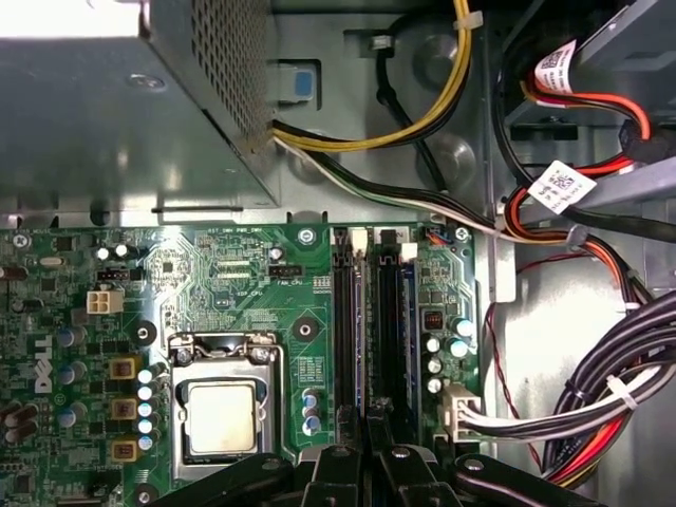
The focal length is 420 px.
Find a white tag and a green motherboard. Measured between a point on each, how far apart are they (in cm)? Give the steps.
White tag: pixel (562, 185), depth ≈ 12.4 cm
Green motherboard: pixel (170, 354), depth ≈ 19.0 cm
Gap in the image plane ≈ 15.7 cm
Depth gap = 19.0 - 12.4 = 6.6 cm
Total distance = √(gap in the image plane² + depth gap²) = √(15.7² + 6.6²) = 17.0 cm
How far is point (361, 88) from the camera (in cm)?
21.0
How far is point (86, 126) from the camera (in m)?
0.088
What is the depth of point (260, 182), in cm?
15.0
